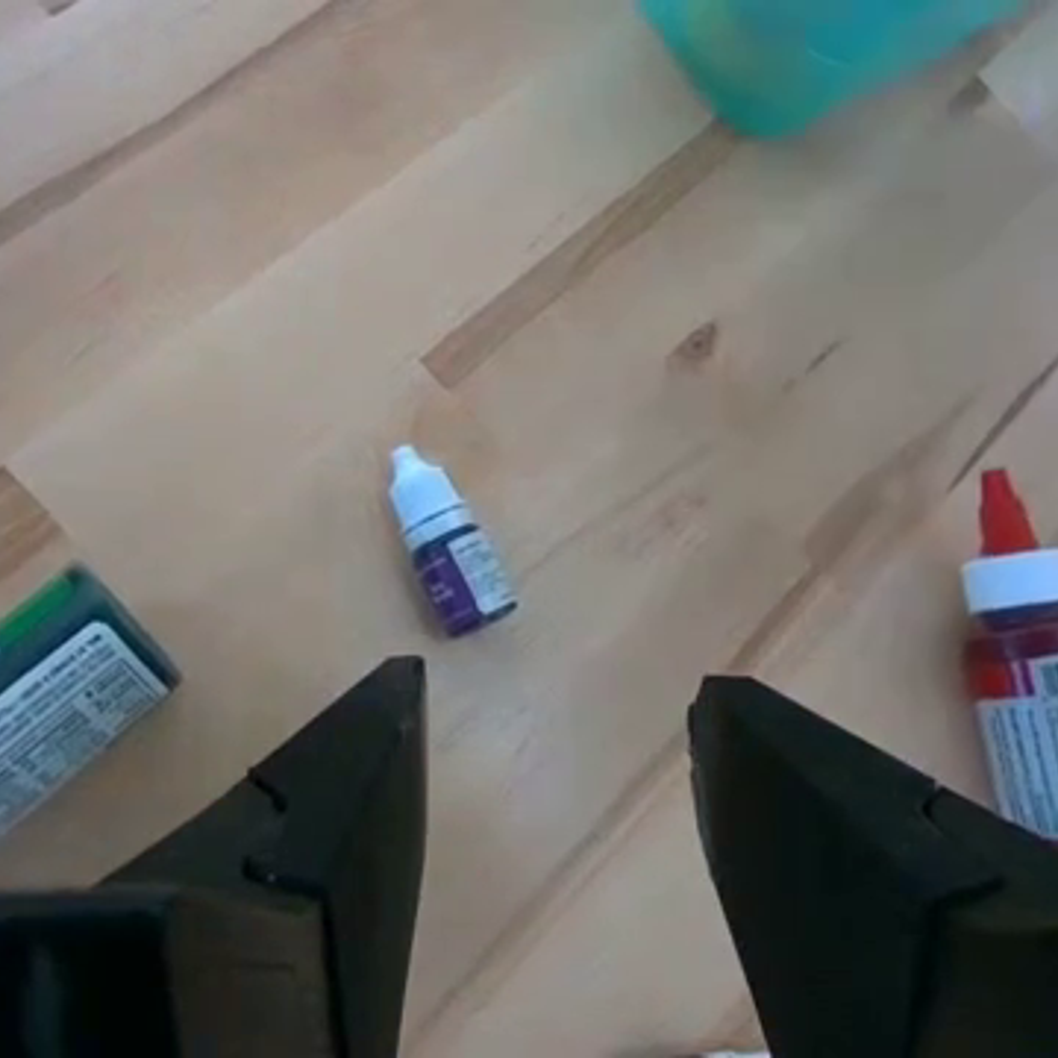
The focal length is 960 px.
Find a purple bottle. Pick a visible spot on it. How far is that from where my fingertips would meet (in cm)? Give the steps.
Where the fingertips would meet: pixel (573, 712), depth ≈ 11.0 cm
Purple bottle: pixel (454, 551), depth ≈ 22.6 cm
Forward = object depth - fingertip depth = 22.6 - 11.0 = 11.6 cm
Right of the fingertips ≈ -1.7 cm
Down from the fingertips ≈ -1.8 cm
Straight-line distance = √(forward² + right² + down²) = √(11.6² + (-1.7)² + (-1.8)²) = 11.9 cm
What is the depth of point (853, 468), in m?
0.276
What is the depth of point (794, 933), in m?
0.080
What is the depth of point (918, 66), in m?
0.313
